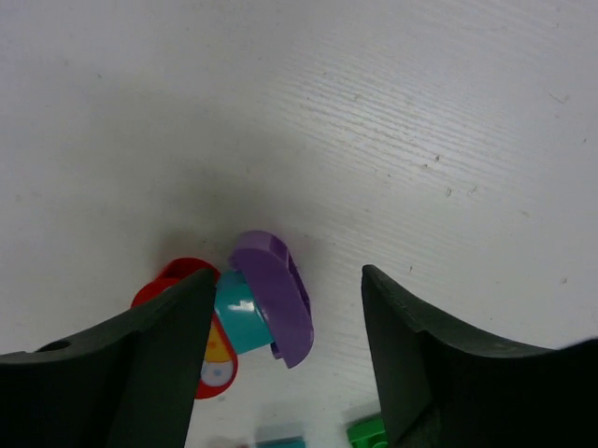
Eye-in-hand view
depth from camera for point [49, 357]
Measure in m. Tell me briefly.
Roughly 0.063 m.

Give me the range from the camera to point [420, 239]. Measure in m. Tell me briefly.
Somewhere near 0.194 m.

Tell me the distance from the camera to point [181, 216]. Measure in m. Tell me briefly.
Roughly 0.187 m from the viewpoint.

Depth to point [565, 47], please. Measure in m. Tell me briefly.
It's roughly 0.175 m from the lens.

Depth reading at point [142, 210] in m? Tell me briefly.
0.185 m.

Estimate how far from the lens point [225, 256] is. Measure in m. Tell me briefly.
Point [225, 256] sits about 0.192 m away.

Please determine how far apart point [410, 34] and point [565, 47] are. Measure in m. Tell me briefly.
It's about 0.076 m.

Give me the range from the camera to point [410, 34]. Measure in m. Tell me briefly.
Its depth is about 0.171 m.

